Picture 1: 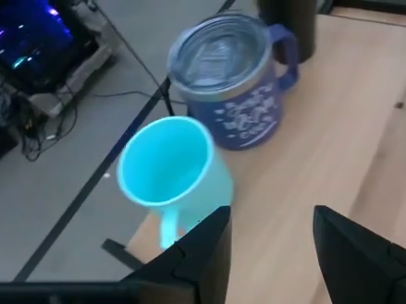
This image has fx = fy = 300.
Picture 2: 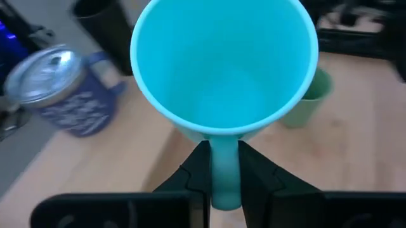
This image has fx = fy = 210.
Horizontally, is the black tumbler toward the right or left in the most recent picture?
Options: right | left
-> left
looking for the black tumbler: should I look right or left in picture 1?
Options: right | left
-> right
